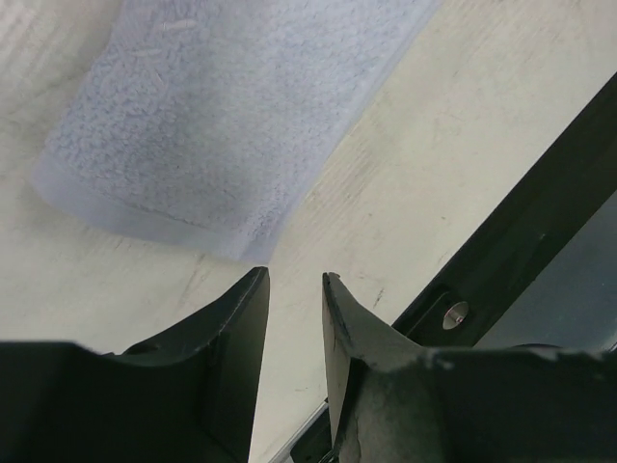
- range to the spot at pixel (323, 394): 30.4 cm
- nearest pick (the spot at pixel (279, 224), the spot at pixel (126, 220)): The spot at pixel (126, 220)
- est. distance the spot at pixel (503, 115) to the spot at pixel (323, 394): 24.4 cm
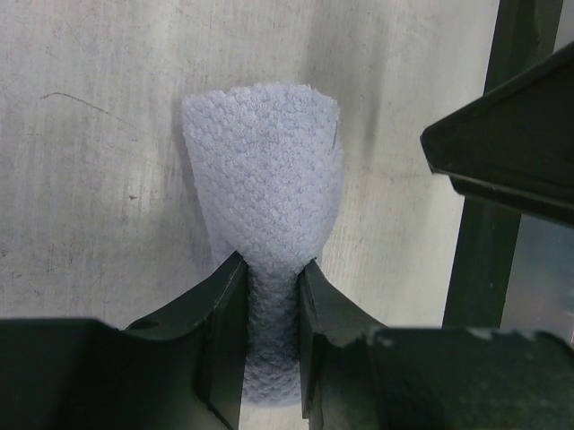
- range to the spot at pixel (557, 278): 51.4 cm
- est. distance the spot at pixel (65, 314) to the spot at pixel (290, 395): 8.9 cm
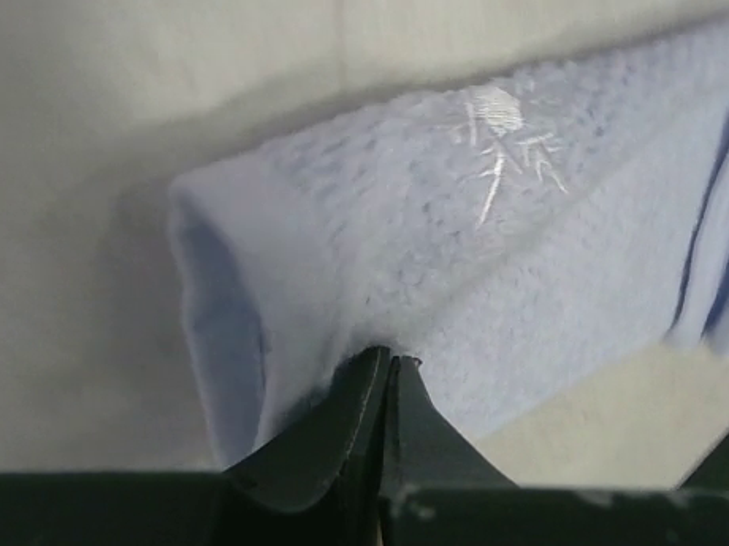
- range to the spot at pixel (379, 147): 12.0 cm
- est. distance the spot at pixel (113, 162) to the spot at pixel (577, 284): 13.9 cm
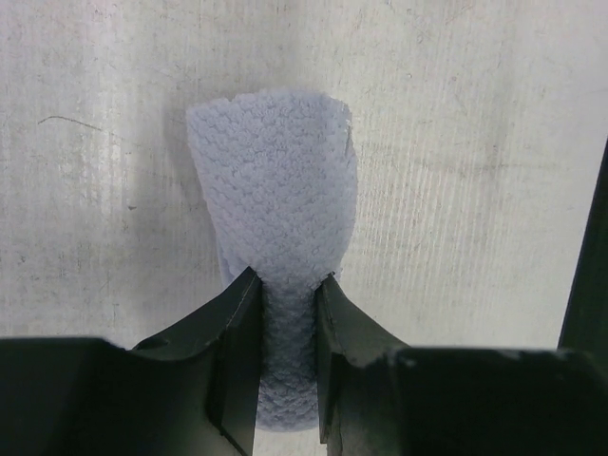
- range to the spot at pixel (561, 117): 21.3 cm
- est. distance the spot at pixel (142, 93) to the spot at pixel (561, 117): 22.3 cm
